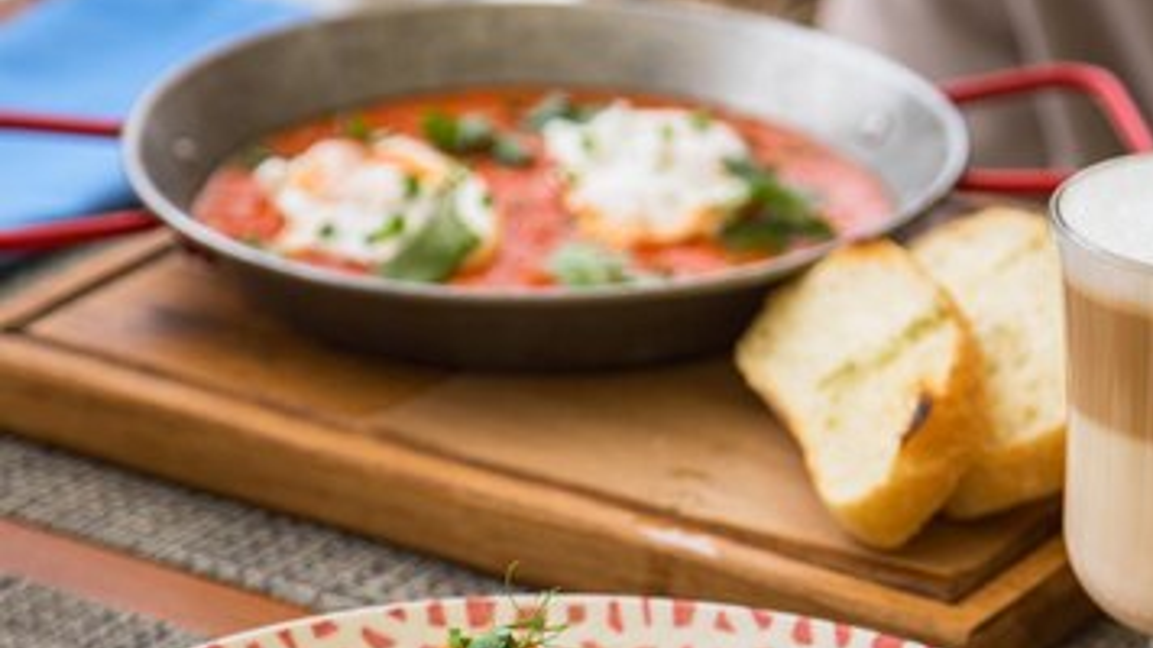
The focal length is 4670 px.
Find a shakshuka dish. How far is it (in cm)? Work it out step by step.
Position in the image: (539, 189)
Endpoints: (202, 189), (882, 189)
Apparent span = 882 - 202 = 680 px
Real span ≈ 18.9 cm
Depth = focal length · real span / apparent span = 4670 · 18.9 / 680 = 129.8 cm
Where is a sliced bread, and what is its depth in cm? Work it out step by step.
Position in the image: (869, 387)
Endpoints: (830, 254), (914, 529)
Apparent span = √((914 - 830)² + (529 - 254)²) = 288 px
Real span ≈ 7.3 cm
Depth = focal length · real span / apparent span = 4670 · 7.3 / 288 = 118.4 cm
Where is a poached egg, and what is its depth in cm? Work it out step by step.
Position in the image: (367, 196)
Endpoints: (267, 196), (490, 196)
Apparent span = 490 - 267 = 223 px
Real span ≈ 6.1 cm
Depth = focal length · real span / apparent span = 4670 · 6.1 / 223 = 127.7 cm
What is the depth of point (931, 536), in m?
1.171
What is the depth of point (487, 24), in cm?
139.5
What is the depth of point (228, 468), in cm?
123.0
